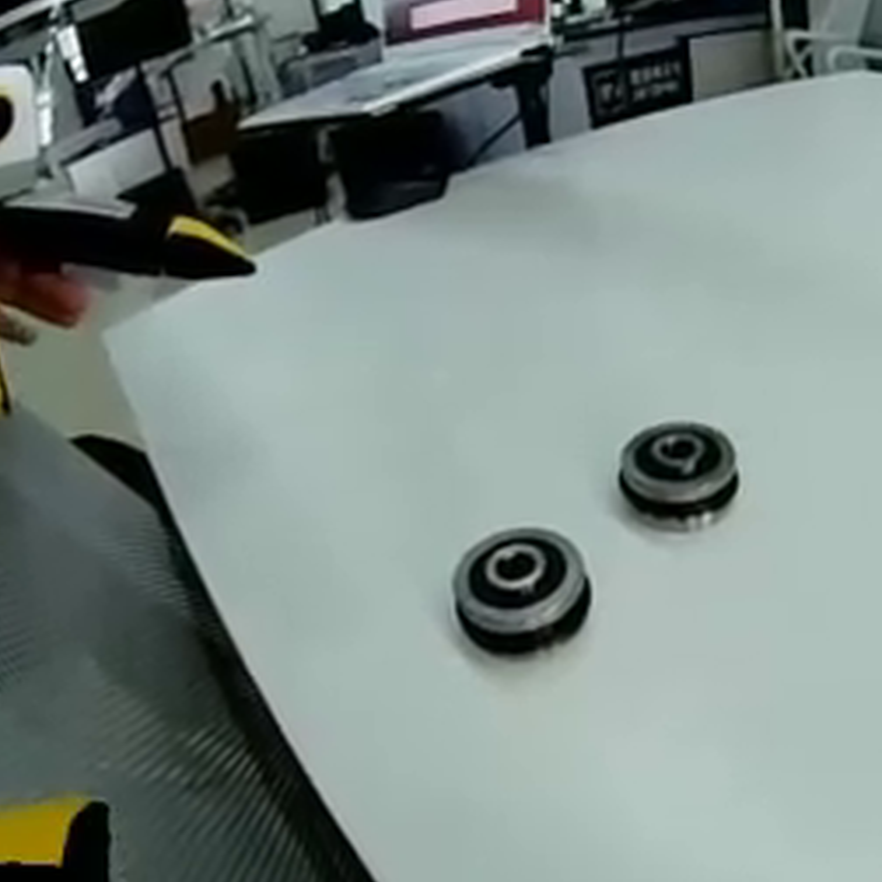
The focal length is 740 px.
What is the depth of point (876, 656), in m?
0.201
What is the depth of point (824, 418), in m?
0.298
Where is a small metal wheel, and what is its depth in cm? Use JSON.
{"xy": [519, 582], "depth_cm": 22.4}
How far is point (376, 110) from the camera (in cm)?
61.2
